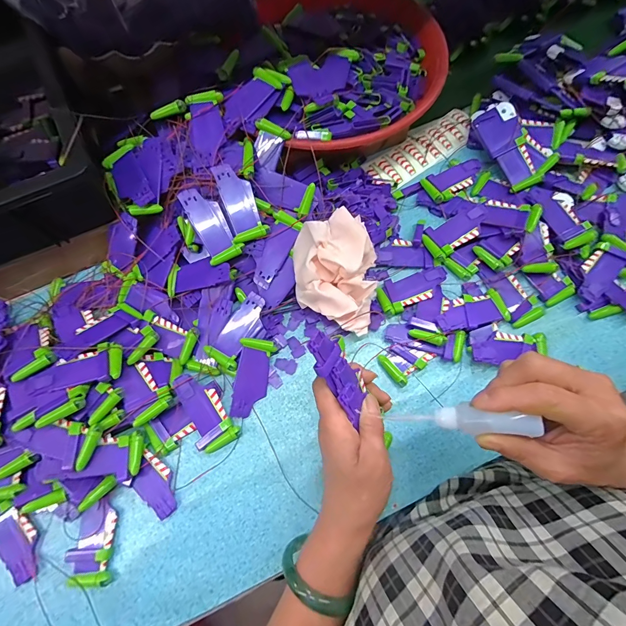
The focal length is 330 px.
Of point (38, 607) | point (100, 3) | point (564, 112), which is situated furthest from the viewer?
point (564, 112)

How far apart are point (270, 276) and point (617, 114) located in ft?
1.71

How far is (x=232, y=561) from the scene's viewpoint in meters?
0.34

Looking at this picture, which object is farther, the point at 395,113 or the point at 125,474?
the point at 395,113

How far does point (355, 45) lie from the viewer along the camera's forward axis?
444 millimetres

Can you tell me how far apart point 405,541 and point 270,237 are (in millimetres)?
325

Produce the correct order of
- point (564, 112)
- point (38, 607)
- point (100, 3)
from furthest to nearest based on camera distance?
1. point (564, 112)
2. point (100, 3)
3. point (38, 607)

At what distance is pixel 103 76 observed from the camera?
0.46 m

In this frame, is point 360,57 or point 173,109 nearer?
point 173,109

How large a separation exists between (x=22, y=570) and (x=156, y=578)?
0.14 meters

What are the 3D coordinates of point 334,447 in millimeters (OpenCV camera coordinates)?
(17, 107, 265)

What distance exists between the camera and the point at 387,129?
39.0 centimetres

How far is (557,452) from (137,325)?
413mm

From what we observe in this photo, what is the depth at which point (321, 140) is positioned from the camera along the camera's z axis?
38.9cm

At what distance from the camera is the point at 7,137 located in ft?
1.41

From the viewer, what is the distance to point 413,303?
1.329ft

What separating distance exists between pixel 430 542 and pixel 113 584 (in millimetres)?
313

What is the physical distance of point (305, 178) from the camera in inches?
16.71

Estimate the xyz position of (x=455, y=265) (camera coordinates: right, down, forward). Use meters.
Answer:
(0.182, -0.061, 0.423)

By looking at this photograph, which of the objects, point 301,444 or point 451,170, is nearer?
point 301,444

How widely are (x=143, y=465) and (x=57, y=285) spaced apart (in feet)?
0.85

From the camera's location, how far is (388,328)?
15.84 inches

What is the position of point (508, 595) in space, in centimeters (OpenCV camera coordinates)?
(10.5, 15.1, 17.7)
